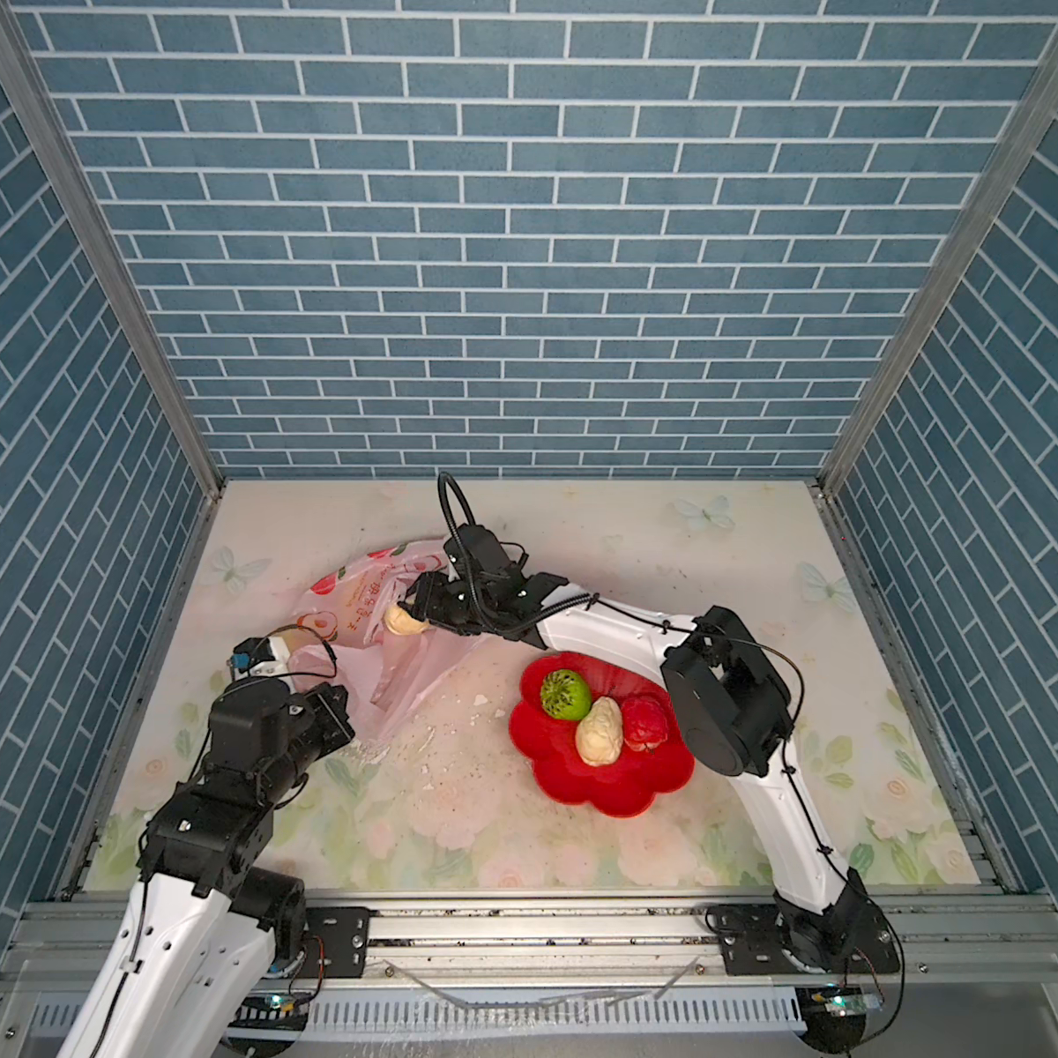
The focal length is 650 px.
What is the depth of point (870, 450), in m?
1.166
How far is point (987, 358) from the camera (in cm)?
88.3
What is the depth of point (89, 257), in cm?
90.2
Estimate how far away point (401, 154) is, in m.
0.830
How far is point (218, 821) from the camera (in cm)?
52.9
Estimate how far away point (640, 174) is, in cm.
84.8
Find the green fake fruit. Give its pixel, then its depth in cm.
(566, 696), 87.8 cm
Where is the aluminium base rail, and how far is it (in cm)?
(540, 980), 73.3 cm
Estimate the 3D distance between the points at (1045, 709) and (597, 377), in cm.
75.4
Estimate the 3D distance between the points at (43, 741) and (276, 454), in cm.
60.6
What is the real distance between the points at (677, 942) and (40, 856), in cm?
78.5
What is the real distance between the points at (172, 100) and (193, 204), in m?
0.120
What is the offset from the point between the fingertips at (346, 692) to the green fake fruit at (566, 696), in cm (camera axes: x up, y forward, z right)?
-2.8, 9.9, 27.5
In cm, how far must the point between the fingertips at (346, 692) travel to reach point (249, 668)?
14.5
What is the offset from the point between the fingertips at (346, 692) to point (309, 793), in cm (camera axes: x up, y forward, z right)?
-15.6, 8.9, -7.0
